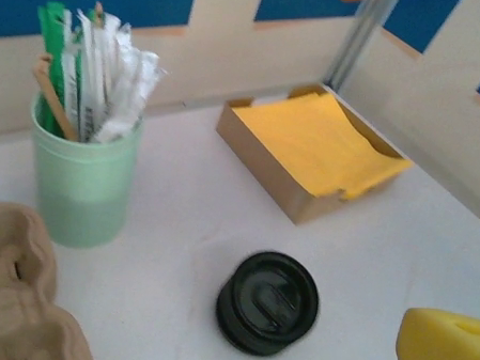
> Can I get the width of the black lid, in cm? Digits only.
10.3
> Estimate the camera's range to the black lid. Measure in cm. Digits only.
41.8
